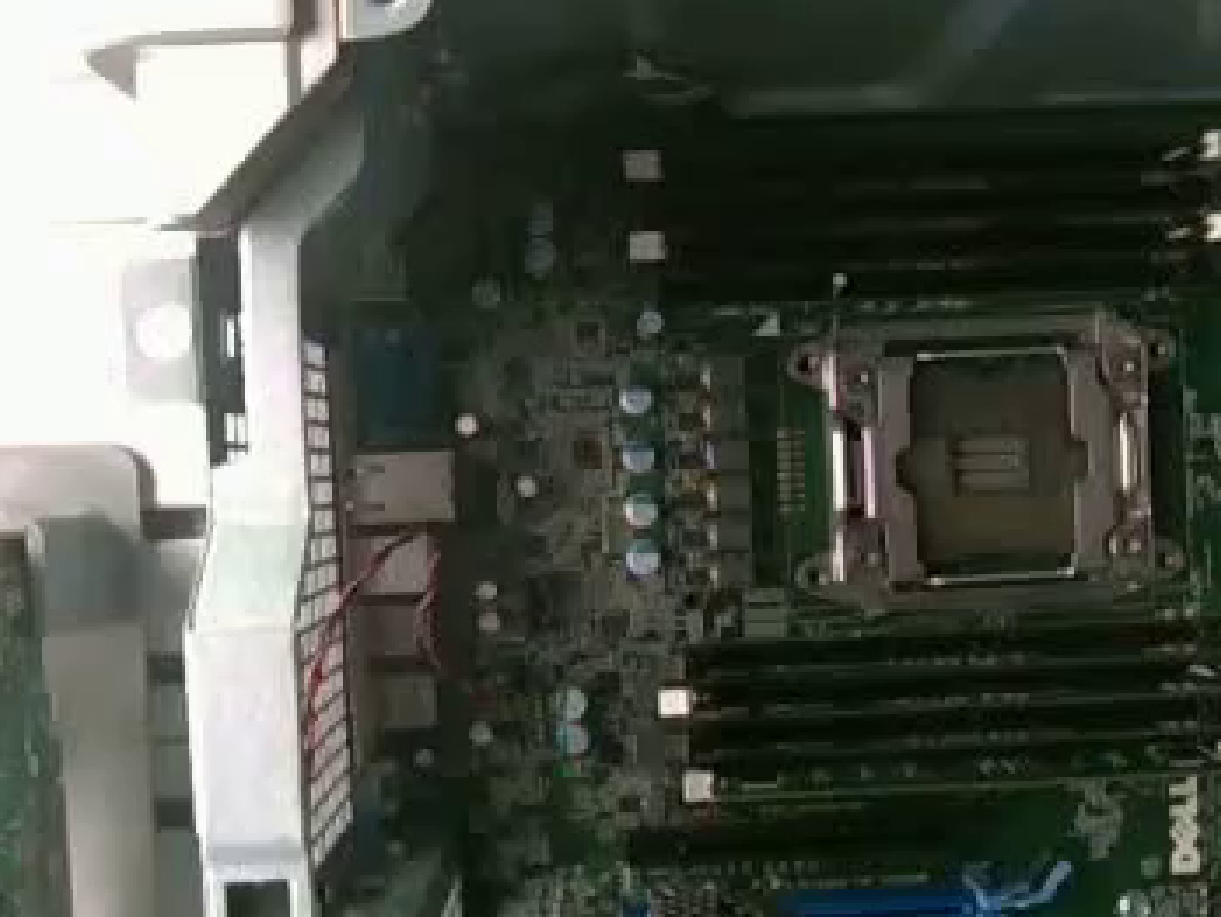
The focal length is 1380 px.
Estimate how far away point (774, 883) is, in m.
0.36
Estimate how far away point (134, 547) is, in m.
0.37
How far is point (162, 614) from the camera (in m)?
0.38
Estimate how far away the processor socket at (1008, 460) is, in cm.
36.4
